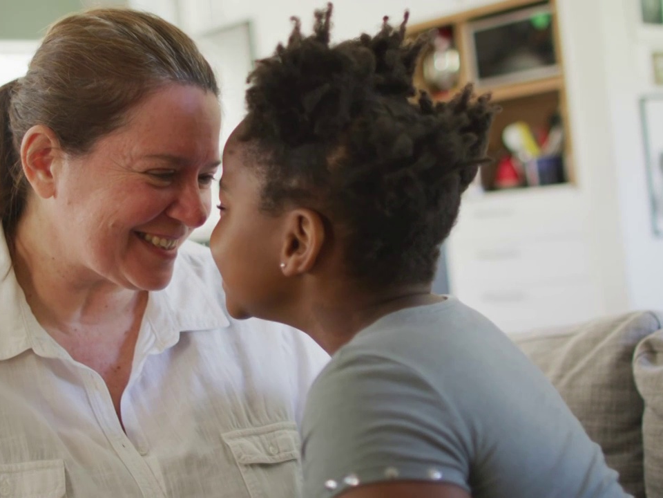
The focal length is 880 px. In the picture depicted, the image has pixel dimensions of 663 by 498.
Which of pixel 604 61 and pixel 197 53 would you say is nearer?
pixel 197 53

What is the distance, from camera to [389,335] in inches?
33.8

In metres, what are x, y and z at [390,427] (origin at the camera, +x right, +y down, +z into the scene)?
(0.05, 0.16, 0.77)

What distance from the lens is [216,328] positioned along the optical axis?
4.80 ft

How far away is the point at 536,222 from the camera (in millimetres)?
4426

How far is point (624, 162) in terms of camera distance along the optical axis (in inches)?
157

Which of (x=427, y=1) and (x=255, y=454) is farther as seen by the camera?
(x=427, y=1)

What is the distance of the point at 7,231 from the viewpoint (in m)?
1.44

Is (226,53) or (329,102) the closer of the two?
(329,102)

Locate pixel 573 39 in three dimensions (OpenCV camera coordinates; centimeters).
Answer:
(111, -96, 411)

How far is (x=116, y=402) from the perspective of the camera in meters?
1.33

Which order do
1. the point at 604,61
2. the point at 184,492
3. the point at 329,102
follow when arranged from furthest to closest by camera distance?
1. the point at 604,61
2. the point at 184,492
3. the point at 329,102

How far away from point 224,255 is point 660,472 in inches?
32.0

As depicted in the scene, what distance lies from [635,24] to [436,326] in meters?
3.56

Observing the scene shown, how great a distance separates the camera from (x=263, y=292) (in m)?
1.02

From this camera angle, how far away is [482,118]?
1.05 metres

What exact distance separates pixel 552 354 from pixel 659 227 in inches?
107

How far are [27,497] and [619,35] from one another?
3565 millimetres

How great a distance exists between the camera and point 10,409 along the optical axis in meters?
1.21

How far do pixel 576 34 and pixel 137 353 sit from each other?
3.28 metres

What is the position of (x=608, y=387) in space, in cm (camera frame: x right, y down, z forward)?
(47, 24, 153)

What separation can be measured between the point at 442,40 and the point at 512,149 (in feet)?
2.28

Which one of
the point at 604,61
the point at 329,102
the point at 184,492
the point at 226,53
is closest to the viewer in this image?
the point at 329,102
